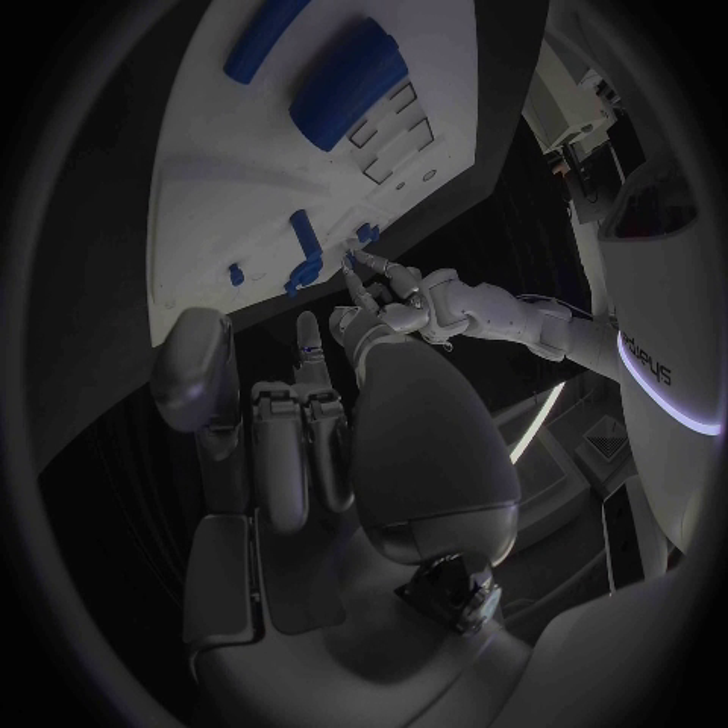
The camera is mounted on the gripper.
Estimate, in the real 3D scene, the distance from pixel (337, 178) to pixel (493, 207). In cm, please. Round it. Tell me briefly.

The direct distance between pixel (337, 178) and pixel (493, 207) works out to 147 centimetres.

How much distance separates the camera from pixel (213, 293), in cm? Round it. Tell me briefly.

The range from the camera to pixel (213, 293) is 20 centimetres.

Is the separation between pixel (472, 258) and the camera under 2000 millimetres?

yes

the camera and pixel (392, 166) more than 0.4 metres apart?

no

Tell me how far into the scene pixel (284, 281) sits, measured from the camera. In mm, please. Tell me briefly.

Pixel (284, 281) lies at roughly 321 millimetres from the camera.

